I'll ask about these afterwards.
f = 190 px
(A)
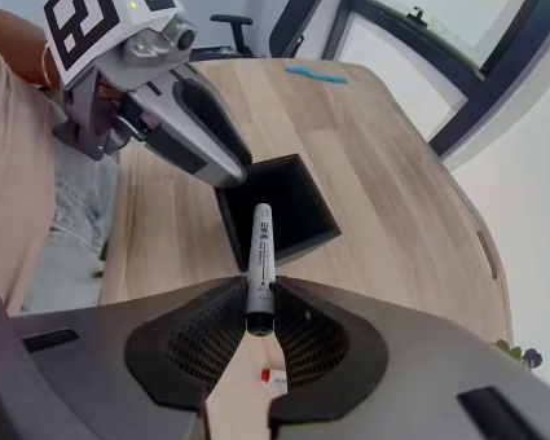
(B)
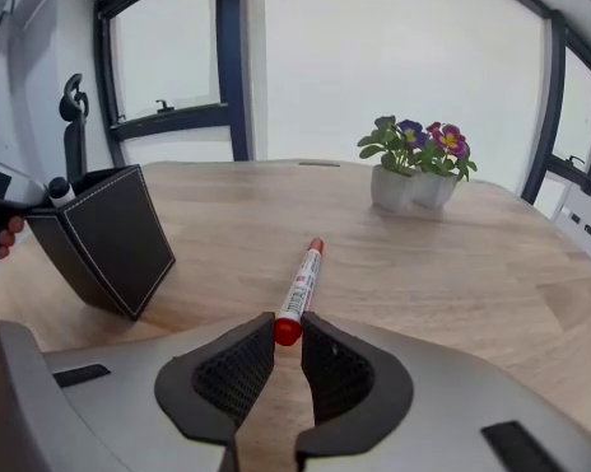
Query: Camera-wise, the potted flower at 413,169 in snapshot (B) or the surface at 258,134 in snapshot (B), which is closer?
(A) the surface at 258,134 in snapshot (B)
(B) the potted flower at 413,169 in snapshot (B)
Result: B
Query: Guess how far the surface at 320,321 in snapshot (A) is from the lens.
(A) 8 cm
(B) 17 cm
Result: A
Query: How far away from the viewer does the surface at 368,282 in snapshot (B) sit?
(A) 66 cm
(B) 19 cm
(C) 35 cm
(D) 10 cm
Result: B
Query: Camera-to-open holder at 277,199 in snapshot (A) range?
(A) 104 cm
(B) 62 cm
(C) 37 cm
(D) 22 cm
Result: D
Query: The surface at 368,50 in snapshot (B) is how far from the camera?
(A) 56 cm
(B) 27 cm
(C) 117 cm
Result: A
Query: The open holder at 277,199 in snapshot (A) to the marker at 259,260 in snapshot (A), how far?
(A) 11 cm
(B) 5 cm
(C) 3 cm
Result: A
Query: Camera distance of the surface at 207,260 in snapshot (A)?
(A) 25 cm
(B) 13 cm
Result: A
